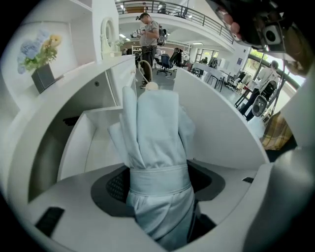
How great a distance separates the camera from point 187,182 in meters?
0.071

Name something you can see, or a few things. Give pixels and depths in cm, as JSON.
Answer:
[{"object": "strap", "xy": [157, 179], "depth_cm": 6.5}]

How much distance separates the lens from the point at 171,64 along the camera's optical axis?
2.269m

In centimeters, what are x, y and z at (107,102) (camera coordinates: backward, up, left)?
(-19.6, 7.2, 15.3)

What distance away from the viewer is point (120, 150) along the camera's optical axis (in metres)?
0.079

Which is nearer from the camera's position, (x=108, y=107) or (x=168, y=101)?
(x=168, y=101)

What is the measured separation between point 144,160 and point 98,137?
0.752 feet

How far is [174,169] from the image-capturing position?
0.227 ft

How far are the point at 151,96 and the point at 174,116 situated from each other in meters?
0.037

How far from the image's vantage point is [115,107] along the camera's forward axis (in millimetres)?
192

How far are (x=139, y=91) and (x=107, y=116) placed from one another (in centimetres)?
154.8

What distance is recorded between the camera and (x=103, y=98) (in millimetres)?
185

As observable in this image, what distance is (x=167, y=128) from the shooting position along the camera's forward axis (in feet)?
0.257

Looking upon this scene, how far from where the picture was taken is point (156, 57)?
8.042 feet

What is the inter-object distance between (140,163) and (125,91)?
80mm

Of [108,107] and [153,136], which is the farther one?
[108,107]

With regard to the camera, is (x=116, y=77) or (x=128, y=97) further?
(x=116, y=77)

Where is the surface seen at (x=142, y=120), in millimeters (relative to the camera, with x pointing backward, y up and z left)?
(-80, 6, 17)
